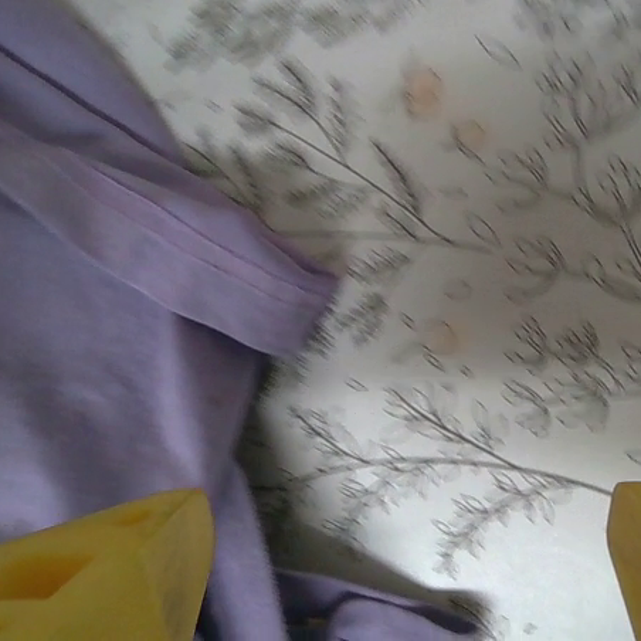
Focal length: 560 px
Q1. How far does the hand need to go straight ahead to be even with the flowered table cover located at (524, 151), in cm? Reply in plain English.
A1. 7.7cm or so.

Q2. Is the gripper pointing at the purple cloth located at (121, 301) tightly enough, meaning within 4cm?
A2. no

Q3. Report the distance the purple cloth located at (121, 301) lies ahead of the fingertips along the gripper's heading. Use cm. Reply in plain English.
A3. I'd say 6.6cm.

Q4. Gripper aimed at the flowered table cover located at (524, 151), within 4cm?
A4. no

